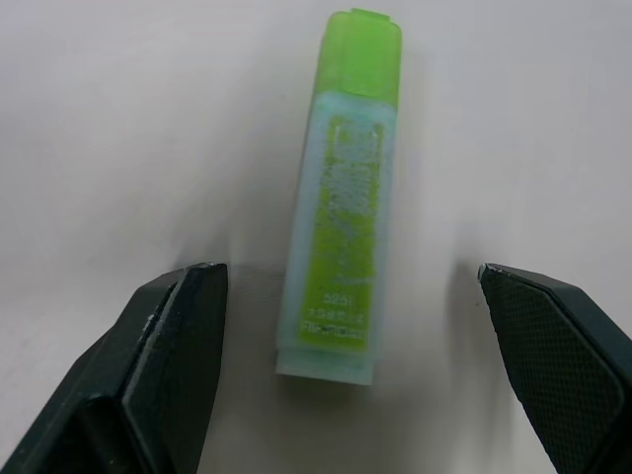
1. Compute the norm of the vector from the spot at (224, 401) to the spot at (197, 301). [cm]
3.0
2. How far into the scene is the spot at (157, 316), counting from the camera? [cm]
6.5
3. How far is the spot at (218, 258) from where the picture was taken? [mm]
103
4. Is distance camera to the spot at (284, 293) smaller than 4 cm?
nope
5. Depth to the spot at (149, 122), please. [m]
0.110
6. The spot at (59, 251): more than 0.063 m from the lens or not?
yep
